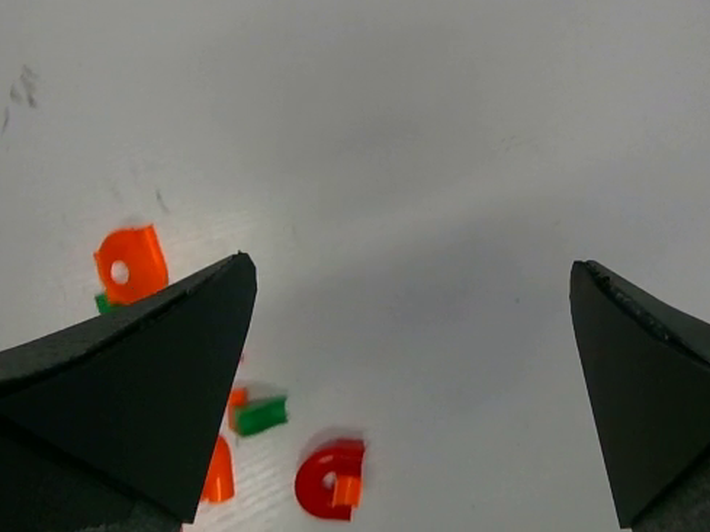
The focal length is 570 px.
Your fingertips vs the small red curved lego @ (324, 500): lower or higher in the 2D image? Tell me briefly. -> In the 2D image, the fingertips appear higher than the small red curved lego @ (324, 500).
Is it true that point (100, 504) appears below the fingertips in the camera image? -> Yes.
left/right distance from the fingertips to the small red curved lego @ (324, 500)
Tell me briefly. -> Around 6.1 centimetres left.
